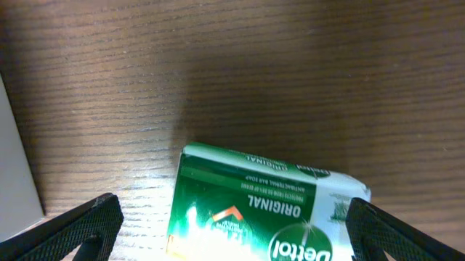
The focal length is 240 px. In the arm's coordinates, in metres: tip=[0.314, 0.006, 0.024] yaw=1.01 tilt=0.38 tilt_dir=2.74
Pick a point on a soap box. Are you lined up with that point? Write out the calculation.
Soap box: at (260, 206)
Spot straight below the gripper: (230, 209)
Gap right in the image ≈ 0.013 m
Gap up in the image ≈ 0.002 m
Image right, in the arm's axes = (cos(yaw), sin(yaw)) = (cos(1.01), sin(1.01)) = (0.532, 0.847)
Image up, in the arm's axes = (-sin(yaw), cos(yaw)) = (-0.847, 0.532)
Move = gap right * image right + gap up * image up = 0.013 * (0.532, 0.847) + 0.002 * (-0.847, 0.532) = (0.005, 0.012) m
Target = tip + move = (0.314, 0.006) + (0.005, 0.012) = (0.319, 0.018) m
Distance to move = sqrt(0.005^2 + 0.012^2) = 0.013 m
Lined up (within 0.02 m)? 0.013 < 0.02, so yes
